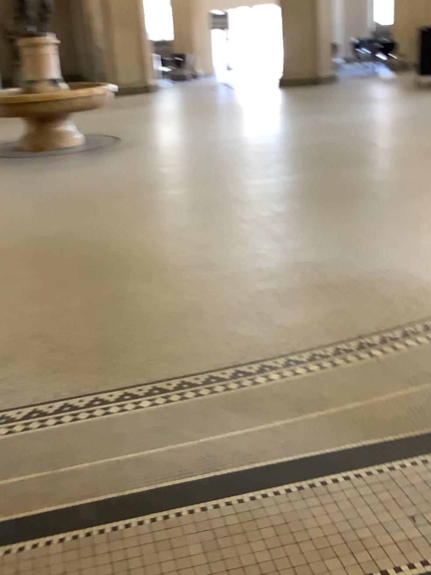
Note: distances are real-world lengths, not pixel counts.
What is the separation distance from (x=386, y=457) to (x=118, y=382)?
1208 millimetres

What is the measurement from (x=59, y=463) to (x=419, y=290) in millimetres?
2182

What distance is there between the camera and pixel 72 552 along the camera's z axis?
2101 millimetres

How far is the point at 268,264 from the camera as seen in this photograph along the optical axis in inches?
173

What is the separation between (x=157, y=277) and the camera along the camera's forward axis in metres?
4.30

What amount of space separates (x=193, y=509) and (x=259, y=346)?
1183 millimetres

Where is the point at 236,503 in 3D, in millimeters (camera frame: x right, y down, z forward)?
(65, 682, 2267)

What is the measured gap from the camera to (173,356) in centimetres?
329

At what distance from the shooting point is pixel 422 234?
4.66 metres

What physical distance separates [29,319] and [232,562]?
2.17m

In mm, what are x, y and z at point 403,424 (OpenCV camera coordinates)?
(685, 500, 2612)

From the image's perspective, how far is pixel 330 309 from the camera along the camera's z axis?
3.66 meters

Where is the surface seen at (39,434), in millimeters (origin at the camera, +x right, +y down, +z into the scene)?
(-676, 564, 2724)

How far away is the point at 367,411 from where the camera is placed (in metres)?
2.71

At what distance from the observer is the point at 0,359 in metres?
3.39

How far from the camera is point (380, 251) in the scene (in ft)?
14.6
